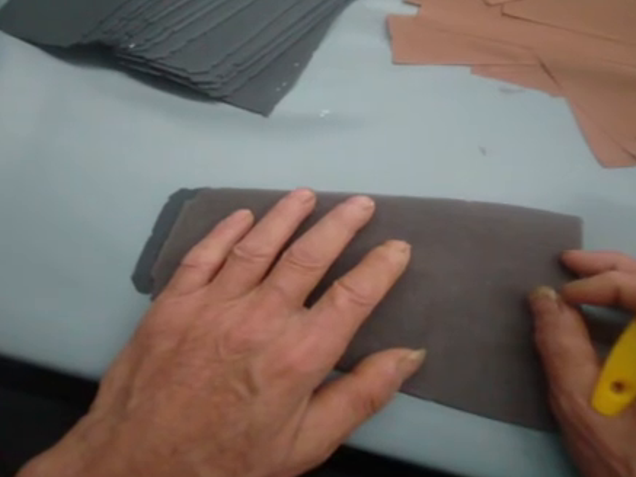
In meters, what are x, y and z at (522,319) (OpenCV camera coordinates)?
(0.101, 0.051, 0.247)

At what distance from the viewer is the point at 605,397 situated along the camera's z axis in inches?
8.22

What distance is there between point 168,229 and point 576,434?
0.211 meters

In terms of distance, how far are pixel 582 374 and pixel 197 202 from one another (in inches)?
7.79

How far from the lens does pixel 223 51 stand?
229 millimetres

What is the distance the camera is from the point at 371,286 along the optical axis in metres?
0.209

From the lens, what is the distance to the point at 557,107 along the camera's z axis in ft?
0.904

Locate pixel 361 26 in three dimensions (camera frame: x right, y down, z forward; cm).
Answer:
(2.8, -17.7, 26.4)

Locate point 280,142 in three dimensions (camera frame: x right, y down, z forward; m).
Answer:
(-0.021, -0.069, 0.244)

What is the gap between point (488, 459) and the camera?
237 millimetres

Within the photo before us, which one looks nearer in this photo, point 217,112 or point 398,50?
point 217,112

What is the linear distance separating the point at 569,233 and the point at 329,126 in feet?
0.499

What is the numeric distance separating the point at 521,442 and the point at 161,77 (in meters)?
0.291

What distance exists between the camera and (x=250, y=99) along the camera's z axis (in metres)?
0.242

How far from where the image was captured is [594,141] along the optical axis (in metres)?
0.275

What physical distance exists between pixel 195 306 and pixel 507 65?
10.19 inches

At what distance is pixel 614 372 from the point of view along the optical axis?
210 millimetres

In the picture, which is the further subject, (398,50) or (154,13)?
(398,50)

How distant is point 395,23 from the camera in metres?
0.267

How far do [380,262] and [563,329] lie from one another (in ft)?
0.290
